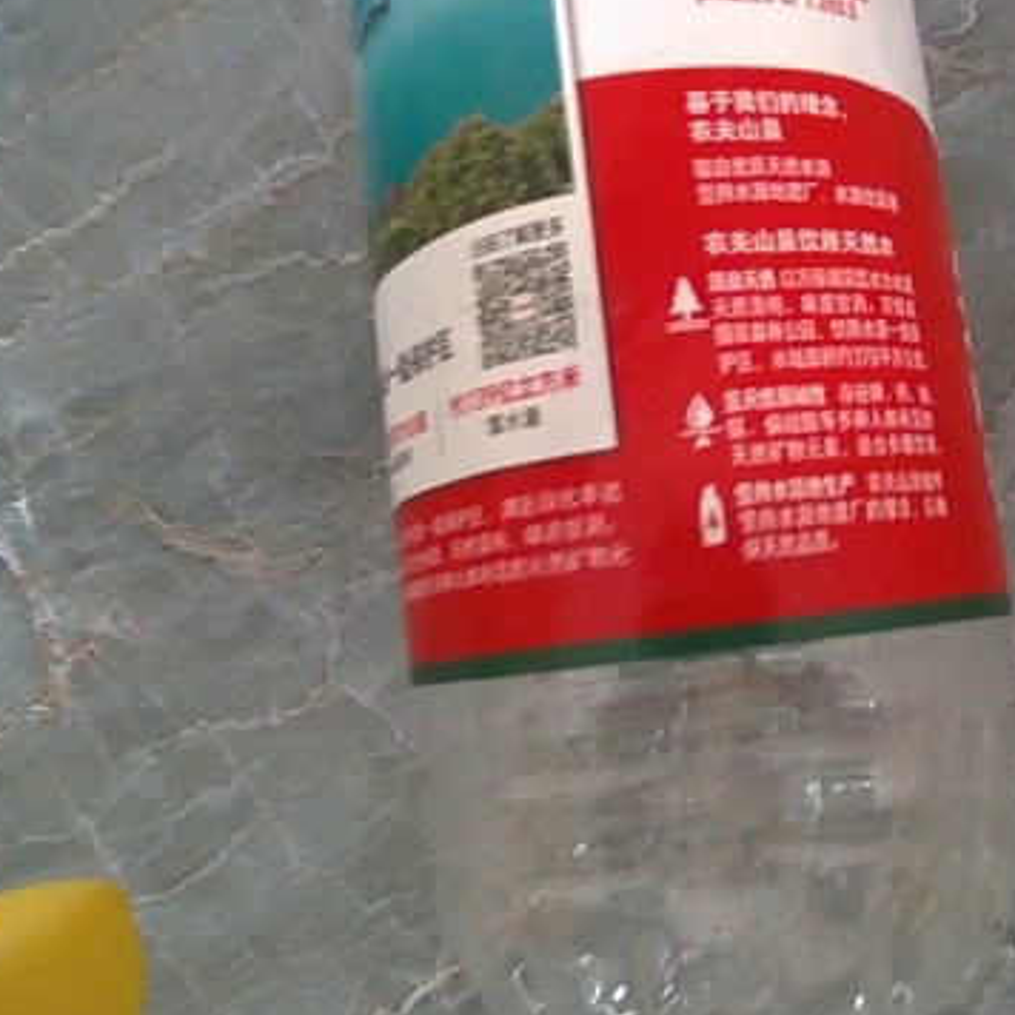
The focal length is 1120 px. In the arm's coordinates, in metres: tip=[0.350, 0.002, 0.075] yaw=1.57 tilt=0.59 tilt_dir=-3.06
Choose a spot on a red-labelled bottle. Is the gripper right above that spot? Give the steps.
Red-labelled bottle: pixel (694, 411)
Going straight down, the gripper lands at: (703, 830)
Gap right in the picture ≈ 0.001 m
Gap up in the picture ≈ 0.046 m
Picture right, in the arm's axes = (cos(yaw), sin(yaw)) = (cos(1.57), sin(1.57)) = (0.001, 1.000)
Picture up, in the arm's axes = (-sin(yaw), cos(yaw)) = (-1.000, 0.001)
Move = gap right × picture right + gap up × picture up = 0.001 × (0.001, 1.000) + 0.046 × (-1.000, 0.001) = (-0.046, 0.001) m
Target = tip + move = (0.350, 0.002) + (-0.046, 0.001) = (0.304, 0.003) m
Length of the move = √((-0.046)² + 0.001²) = 0.046 m
Lined up (within 0.02 m)? 0.046 ≥ 0.02, so no
